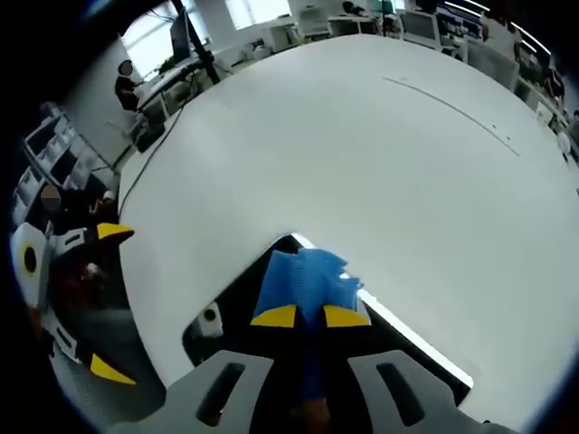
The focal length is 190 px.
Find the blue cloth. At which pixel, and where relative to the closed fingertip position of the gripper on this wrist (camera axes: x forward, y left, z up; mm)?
(305,282), offset (-16, 8, 17)

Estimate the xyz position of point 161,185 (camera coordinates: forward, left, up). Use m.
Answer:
(0.254, 0.233, 0.056)

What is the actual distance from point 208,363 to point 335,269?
94 mm

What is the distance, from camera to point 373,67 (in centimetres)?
31.5

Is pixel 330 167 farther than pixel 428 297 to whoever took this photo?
Yes

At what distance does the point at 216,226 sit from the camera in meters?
0.189

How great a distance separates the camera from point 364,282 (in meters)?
0.137

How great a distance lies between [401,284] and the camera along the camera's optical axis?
129 millimetres

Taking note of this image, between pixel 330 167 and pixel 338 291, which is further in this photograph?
pixel 330 167

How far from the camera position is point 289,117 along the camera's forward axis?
0.252 m

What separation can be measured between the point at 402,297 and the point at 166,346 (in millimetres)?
240

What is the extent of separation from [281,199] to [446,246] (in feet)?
0.537

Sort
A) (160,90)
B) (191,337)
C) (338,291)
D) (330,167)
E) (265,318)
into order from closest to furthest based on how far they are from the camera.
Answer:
(265,318)
(338,291)
(191,337)
(330,167)
(160,90)

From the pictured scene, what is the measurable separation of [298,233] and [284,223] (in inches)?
0.94

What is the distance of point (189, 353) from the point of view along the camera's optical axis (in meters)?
0.124

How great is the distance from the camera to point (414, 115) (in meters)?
0.213

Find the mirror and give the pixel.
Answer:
(412,341)

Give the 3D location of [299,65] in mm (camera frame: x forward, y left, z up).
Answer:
(376, 2, 399)

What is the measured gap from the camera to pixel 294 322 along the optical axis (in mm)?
86
